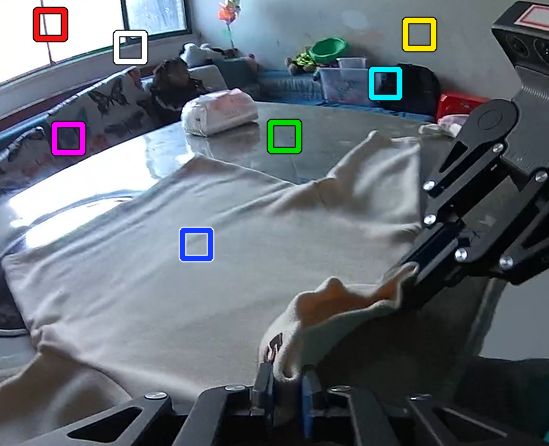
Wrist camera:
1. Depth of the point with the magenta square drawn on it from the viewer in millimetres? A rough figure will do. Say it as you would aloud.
One thousand six hundred sixty-two millimetres
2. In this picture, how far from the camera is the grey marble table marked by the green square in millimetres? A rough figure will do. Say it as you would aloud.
Five hundred sixty-eight millimetres
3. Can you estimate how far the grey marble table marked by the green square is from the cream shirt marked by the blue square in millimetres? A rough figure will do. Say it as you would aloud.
Three hundred twenty-two millimetres
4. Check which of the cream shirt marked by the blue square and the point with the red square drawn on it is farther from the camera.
The point with the red square drawn on it
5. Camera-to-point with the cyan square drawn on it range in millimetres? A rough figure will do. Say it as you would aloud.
Two thousand six millimetres
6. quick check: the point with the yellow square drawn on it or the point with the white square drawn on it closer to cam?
The point with the yellow square drawn on it
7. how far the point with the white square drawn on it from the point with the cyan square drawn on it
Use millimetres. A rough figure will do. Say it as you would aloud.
One thousand nine hundred ninety-nine millimetres
